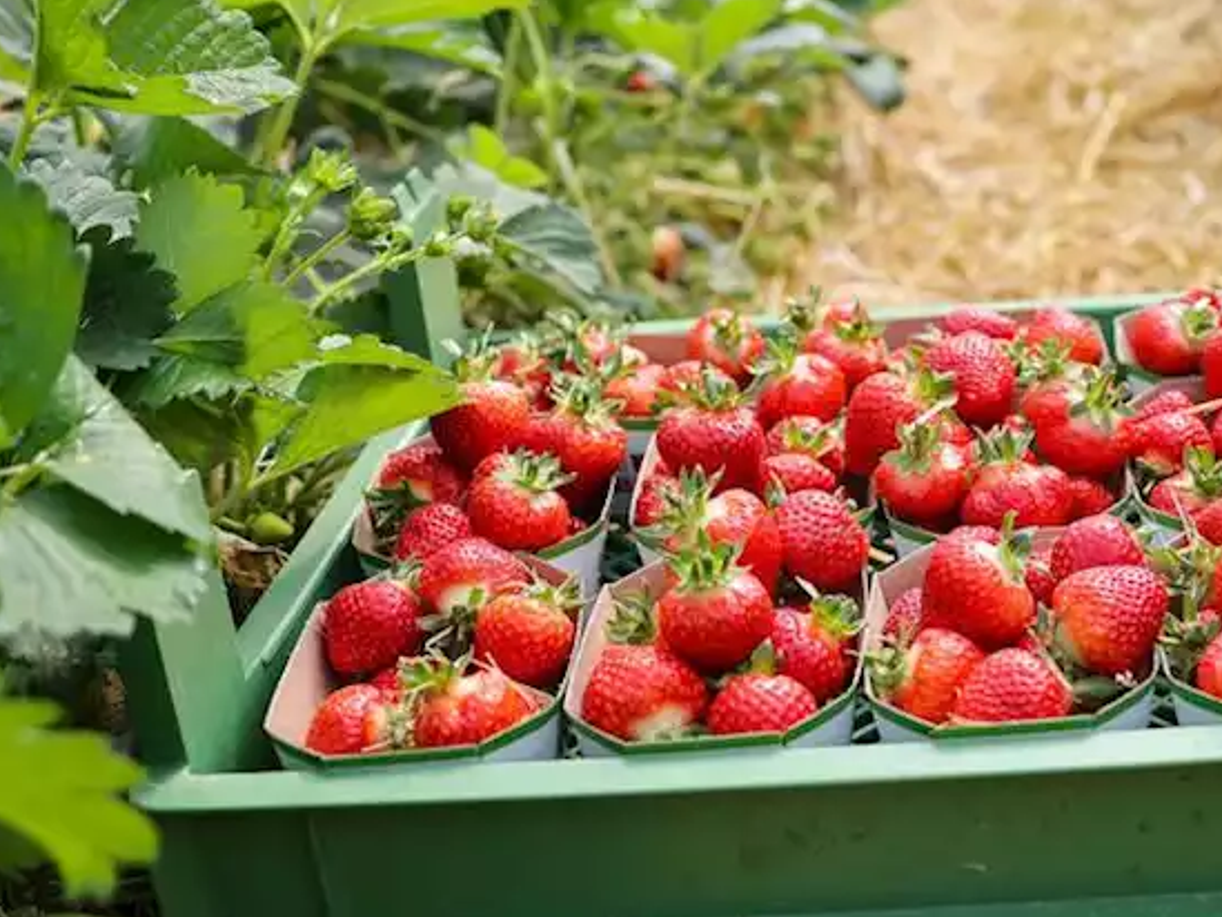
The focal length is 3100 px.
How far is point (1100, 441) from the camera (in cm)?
111.1
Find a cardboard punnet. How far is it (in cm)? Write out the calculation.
Location: (960, 733)
Edge pixels: (860, 633), (1145, 728)
Apparent span = √((1145 − 860)² + (728 − 633)²) = 300 px
Physical span ≈ 9.4 cm
Depth = focal length × physical span / apparent span = 3100 × 9.4 / 300 = 97.1 cm
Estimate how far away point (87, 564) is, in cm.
85.3
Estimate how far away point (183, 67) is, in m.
1.02
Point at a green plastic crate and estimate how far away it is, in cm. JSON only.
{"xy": [1194, 822], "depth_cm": 94.5}
